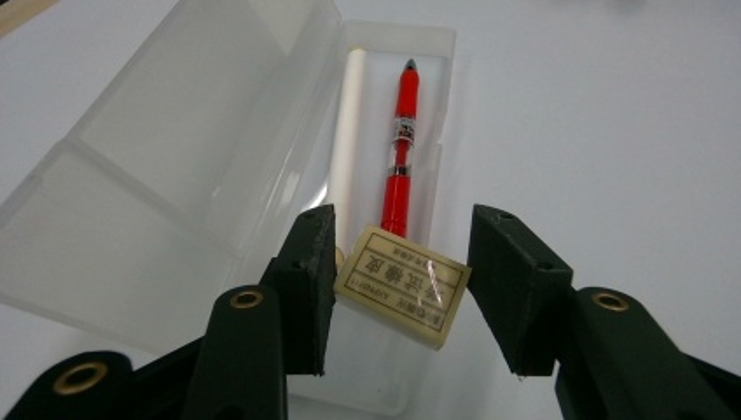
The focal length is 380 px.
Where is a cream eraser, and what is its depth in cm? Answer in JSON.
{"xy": [402, 284], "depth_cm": 9.5}
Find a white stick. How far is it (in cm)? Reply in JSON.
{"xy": [350, 132], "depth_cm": 20.2}
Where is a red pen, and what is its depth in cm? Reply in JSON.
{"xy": [401, 149], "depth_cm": 19.0}
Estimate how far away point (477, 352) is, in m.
0.151
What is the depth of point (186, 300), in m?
0.139
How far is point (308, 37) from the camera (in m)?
0.219
